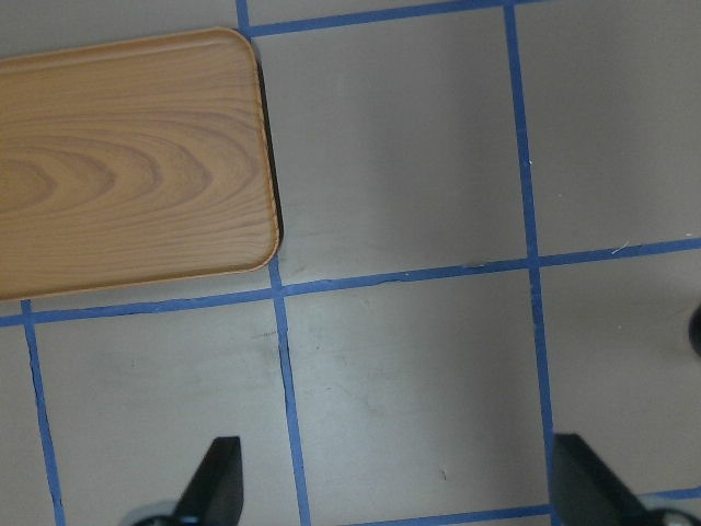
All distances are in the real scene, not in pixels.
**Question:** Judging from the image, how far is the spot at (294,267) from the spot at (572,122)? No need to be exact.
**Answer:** Approximately 0.29 meters.

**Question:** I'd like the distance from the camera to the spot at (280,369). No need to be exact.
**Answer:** 0.48 meters.

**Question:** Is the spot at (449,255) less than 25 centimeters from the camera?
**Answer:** no

